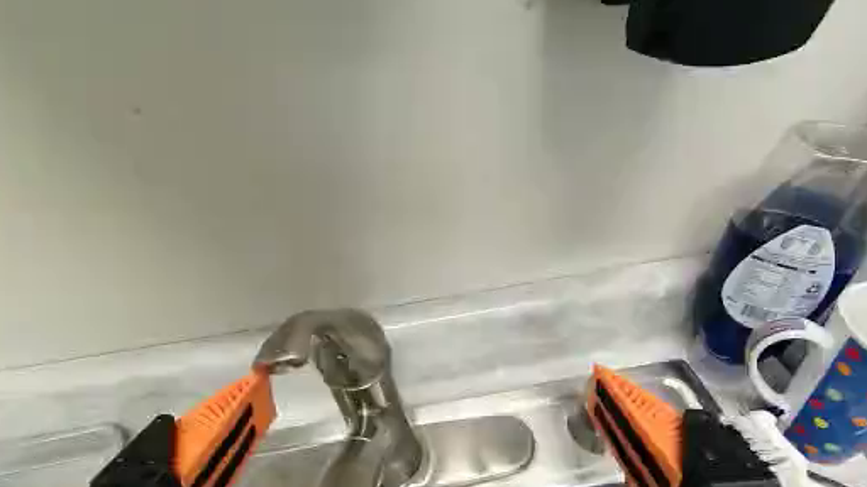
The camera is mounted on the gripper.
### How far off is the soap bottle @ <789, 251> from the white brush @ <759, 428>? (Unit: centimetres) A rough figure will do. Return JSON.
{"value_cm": 14}

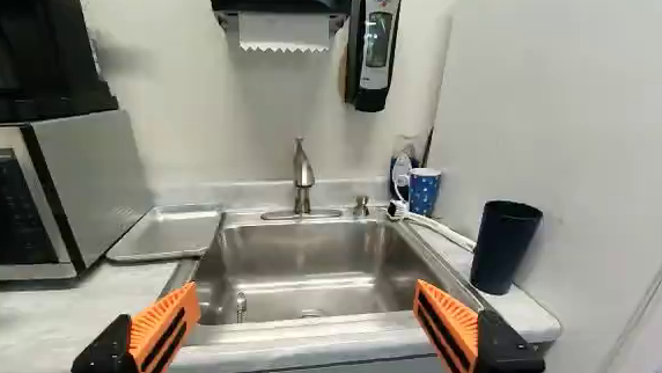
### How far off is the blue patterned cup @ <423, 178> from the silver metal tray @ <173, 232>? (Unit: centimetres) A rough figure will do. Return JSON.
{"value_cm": 74}

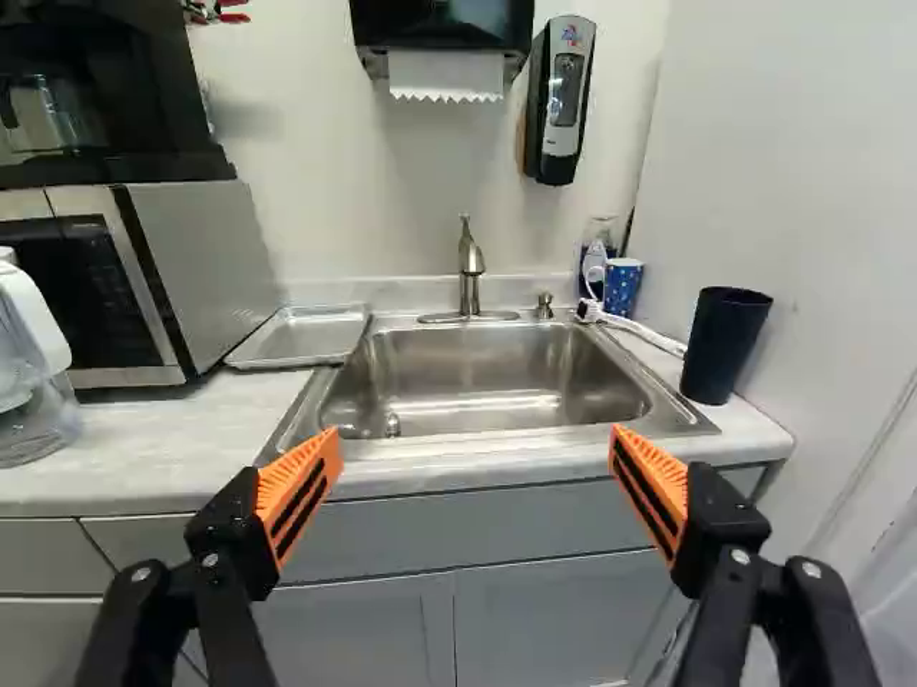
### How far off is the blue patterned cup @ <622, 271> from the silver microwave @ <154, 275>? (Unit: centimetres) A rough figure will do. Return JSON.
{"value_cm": 87}

